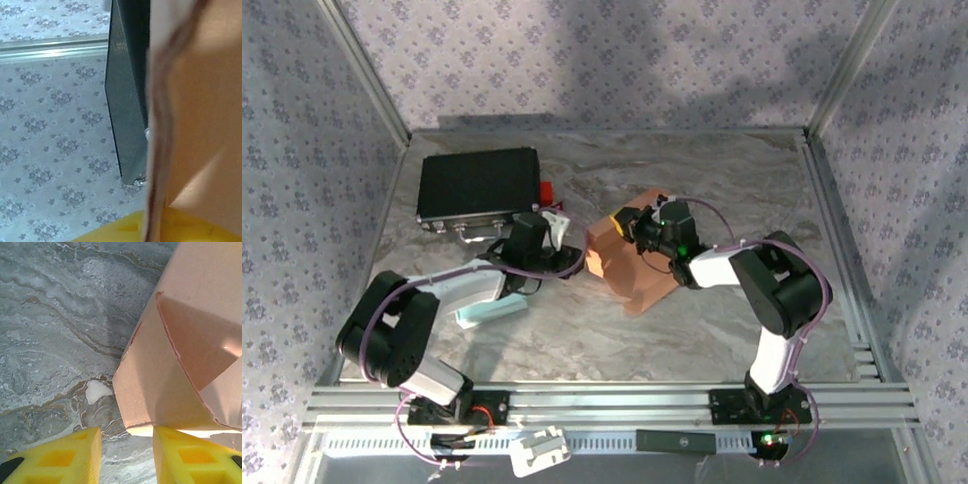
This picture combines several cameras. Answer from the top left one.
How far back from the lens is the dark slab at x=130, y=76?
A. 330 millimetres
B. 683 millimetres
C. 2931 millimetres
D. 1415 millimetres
A
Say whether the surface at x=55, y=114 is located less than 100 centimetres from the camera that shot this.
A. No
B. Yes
B
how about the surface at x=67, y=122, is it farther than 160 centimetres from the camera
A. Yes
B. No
B
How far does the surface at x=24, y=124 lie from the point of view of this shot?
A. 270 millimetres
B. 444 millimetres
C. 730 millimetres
C
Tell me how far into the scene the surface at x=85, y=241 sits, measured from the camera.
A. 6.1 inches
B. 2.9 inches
B
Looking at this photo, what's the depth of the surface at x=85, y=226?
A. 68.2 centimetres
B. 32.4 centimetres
A
